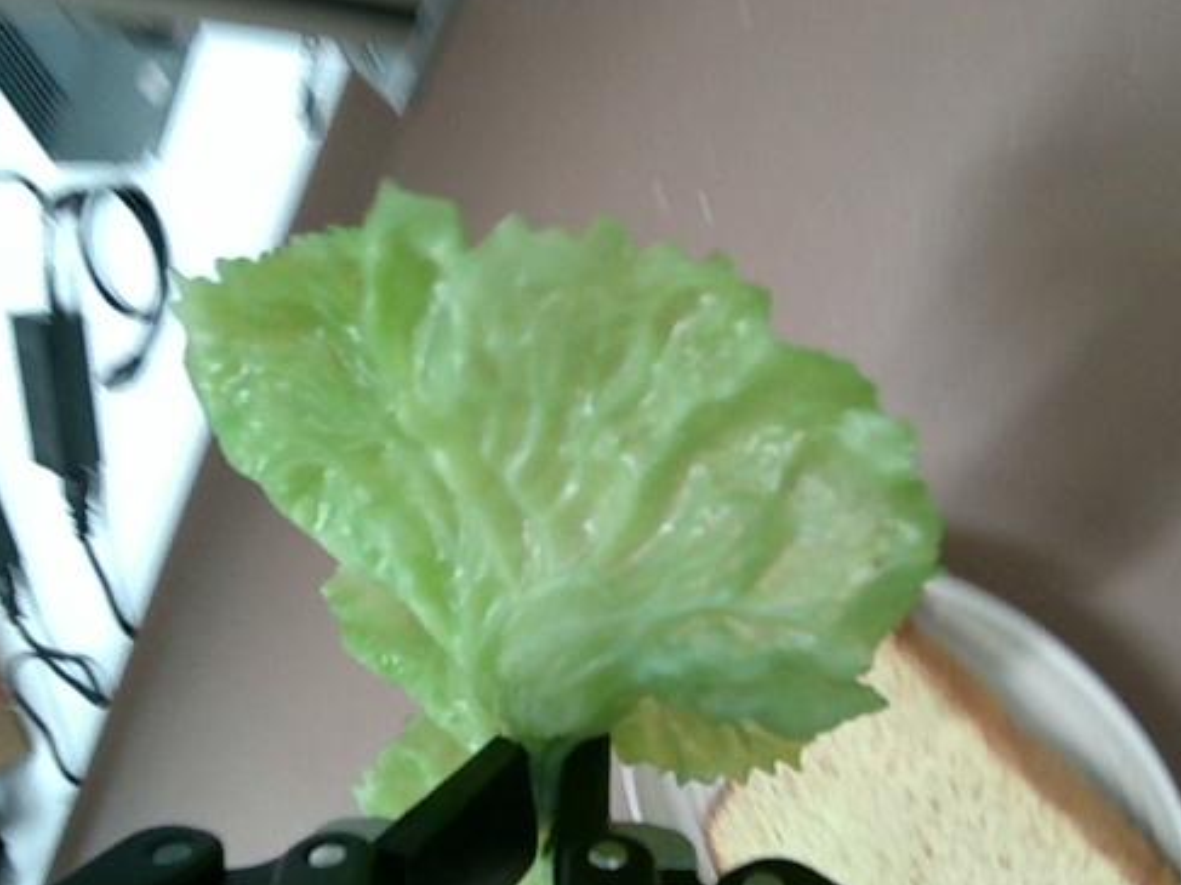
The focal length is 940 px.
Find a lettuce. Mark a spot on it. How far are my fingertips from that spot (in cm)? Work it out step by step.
Where the fingertips would meet: at (543, 786), depth ≈ 16.4 cm
Lettuce: at (639, 520), depth ≈ 12.7 cm
Forward = object depth - fingertip depth = 12.7 - 16.4 = -3.7 cm
Right of the fingertips ≈ 1.5 cm
Down from the fingertips ≈ -5.0 cm
Total distance = √(forward² + right² + down²) = √((-3.7)² + 1.5² + (-5.0)²) = 6.4 cm
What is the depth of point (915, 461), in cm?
30.8
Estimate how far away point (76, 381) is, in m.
0.638
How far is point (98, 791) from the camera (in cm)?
78.7
